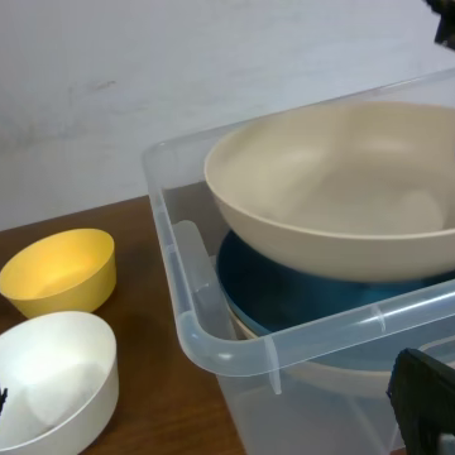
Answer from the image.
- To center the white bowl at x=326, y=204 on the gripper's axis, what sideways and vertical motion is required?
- 10.0 centimeters to the right, 5.4 centimeters down.
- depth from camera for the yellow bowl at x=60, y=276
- Approx. 44.7 centimeters.
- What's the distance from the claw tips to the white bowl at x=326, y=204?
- Approx. 25.7 centimeters.
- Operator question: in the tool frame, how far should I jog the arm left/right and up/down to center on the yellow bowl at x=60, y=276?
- 15.3 centimeters to the left, 17.1 centimeters down.
